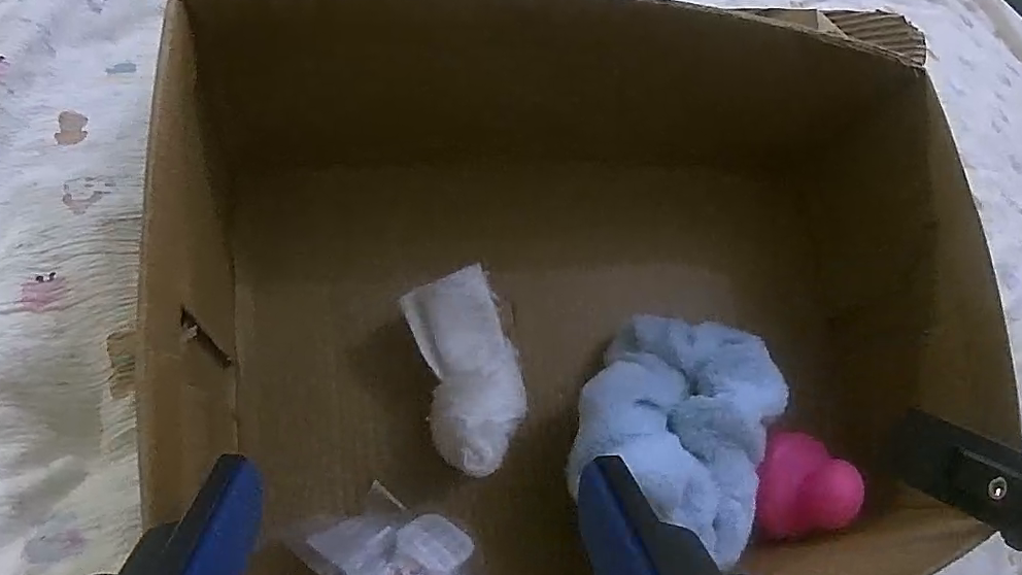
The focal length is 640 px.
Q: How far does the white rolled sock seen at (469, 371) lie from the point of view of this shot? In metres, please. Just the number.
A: 0.211
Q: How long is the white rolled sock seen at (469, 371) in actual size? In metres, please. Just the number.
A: 0.067
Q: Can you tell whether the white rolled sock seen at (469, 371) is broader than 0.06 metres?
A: nope
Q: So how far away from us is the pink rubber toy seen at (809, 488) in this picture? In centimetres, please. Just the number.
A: 20.7
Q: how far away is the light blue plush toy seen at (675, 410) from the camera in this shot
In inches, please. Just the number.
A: 7.7
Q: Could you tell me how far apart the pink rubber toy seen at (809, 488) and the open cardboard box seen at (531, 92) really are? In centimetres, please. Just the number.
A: 18.6
